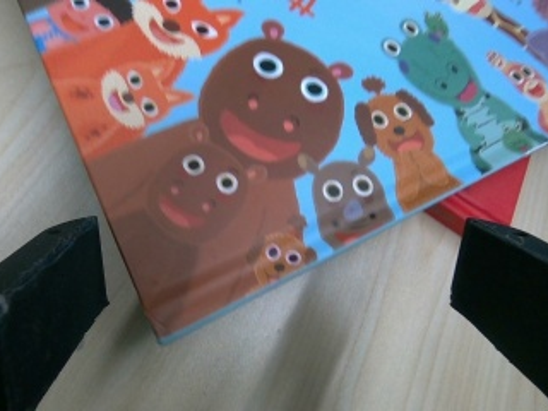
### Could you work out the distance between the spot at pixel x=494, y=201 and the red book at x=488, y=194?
approximately 3 mm

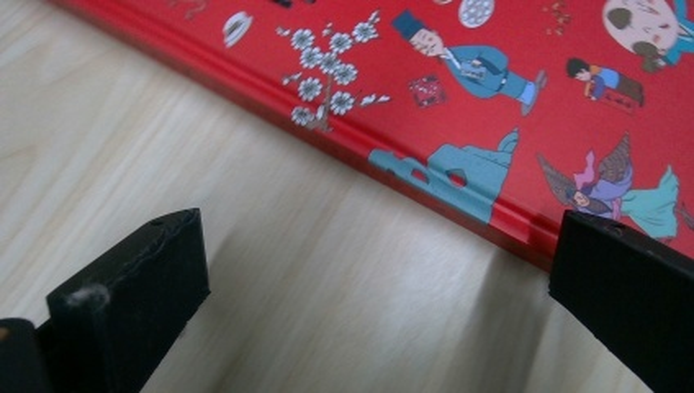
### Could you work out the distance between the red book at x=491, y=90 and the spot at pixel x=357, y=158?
approximately 42 mm

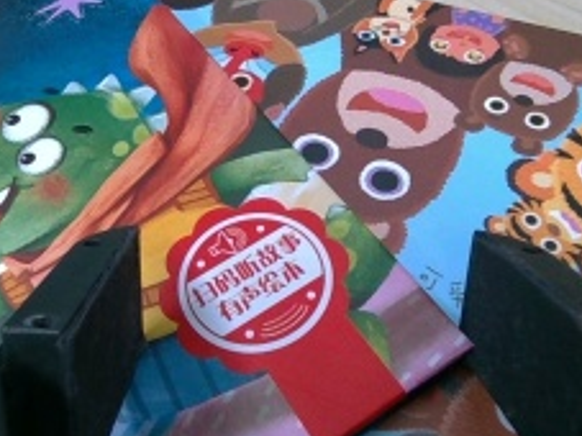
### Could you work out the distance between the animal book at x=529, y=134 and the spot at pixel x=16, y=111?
approximately 128 mm

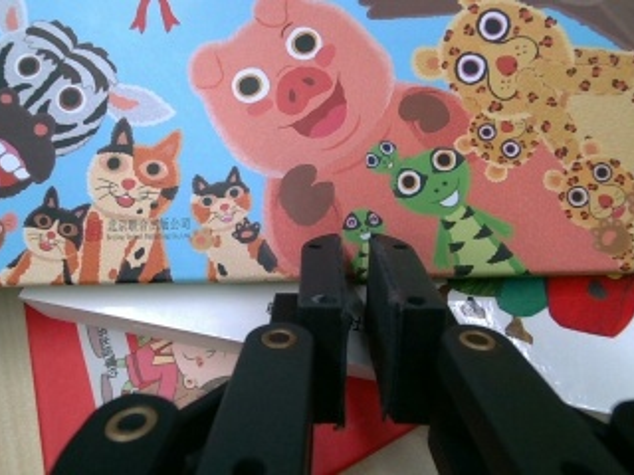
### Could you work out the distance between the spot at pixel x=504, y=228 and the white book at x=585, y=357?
approximately 36 mm

